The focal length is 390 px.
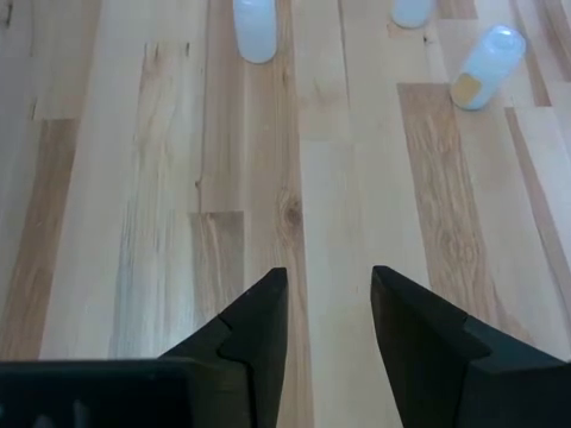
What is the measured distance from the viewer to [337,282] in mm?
270

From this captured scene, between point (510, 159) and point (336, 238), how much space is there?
16.2cm

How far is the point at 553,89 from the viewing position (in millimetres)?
336

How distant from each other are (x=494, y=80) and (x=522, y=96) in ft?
0.212

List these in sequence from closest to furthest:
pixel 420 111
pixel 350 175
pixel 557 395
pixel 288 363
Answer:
pixel 557 395 → pixel 288 363 → pixel 350 175 → pixel 420 111

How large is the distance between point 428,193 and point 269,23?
18.3cm

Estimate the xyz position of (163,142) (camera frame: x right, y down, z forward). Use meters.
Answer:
(-0.096, -0.057, 0.308)

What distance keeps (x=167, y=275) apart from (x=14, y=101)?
20.1 centimetres

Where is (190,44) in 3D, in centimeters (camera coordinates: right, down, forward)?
(-8.4, -15.1, 34.5)

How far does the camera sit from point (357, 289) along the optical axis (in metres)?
0.268

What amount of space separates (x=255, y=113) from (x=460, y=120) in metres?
0.173

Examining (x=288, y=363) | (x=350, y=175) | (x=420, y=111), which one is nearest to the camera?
(x=288, y=363)

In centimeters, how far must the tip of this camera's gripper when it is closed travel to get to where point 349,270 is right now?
16.9

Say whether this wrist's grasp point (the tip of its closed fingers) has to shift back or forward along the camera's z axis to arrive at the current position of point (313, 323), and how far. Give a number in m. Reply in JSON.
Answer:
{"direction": "forward", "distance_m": 0.150}

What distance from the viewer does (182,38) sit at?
0.347 meters

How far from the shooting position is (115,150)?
305 millimetres

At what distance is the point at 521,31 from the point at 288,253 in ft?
1.024

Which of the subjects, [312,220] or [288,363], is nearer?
[288,363]

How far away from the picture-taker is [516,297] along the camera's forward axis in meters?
0.269

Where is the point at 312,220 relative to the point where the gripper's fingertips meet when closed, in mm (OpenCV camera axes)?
(7, -16, 178)

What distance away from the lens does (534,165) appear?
0.308 meters

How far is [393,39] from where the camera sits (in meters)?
0.353

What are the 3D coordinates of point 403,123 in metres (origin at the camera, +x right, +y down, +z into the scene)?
(0.099, -0.076, 0.320)

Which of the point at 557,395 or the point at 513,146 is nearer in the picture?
the point at 557,395

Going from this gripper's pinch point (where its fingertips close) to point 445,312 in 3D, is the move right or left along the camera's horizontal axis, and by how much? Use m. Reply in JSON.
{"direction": "right", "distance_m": 0.019}

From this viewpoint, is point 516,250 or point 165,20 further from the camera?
point 165,20

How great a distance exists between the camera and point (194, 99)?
1.061 ft
